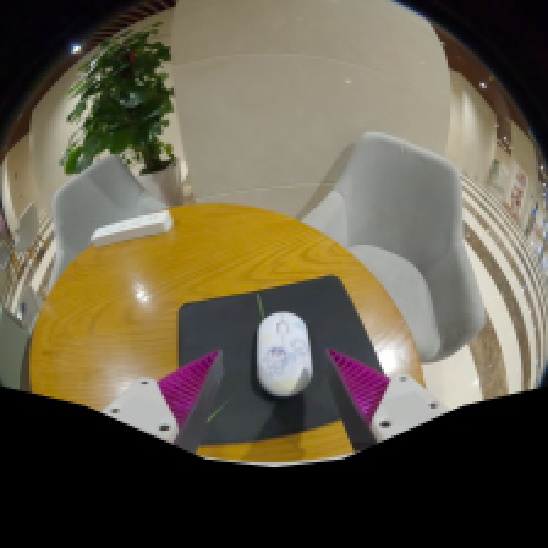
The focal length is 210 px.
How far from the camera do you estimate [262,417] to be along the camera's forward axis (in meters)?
0.192

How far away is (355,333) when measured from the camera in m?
0.251

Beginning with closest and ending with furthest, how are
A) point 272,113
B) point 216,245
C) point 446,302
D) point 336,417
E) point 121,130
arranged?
point 336,417 → point 216,245 → point 446,302 → point 272,113 → point 121,130

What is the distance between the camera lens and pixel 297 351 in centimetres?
21.6

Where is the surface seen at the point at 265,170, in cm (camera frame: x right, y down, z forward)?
(-3.6, -41.9, 80.1)

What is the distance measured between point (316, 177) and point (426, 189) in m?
0.479

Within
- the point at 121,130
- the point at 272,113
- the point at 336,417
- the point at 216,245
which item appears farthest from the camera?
the point at 121,130

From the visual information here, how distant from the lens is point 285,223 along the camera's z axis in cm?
40.1

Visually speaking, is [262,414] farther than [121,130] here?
No

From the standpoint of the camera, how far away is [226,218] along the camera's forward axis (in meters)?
0.418

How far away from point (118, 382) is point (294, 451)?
0.796ft

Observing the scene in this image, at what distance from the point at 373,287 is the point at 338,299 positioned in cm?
6.2

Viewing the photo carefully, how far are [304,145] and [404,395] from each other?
0.880m

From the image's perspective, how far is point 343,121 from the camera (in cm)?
67.0

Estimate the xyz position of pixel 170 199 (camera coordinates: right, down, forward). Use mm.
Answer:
(-862, -611, 1548)

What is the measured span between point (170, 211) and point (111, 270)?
0.656ft

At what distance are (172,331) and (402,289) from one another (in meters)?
0.717

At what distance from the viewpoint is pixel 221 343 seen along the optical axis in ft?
0.821

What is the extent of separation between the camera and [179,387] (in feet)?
0.324

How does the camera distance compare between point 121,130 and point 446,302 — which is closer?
point 446,302

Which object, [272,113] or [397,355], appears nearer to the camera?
[397,355]

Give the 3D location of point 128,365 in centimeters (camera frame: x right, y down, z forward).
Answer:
(-20.2, 12.8, 22.2)

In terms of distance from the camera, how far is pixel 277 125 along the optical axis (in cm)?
66.5
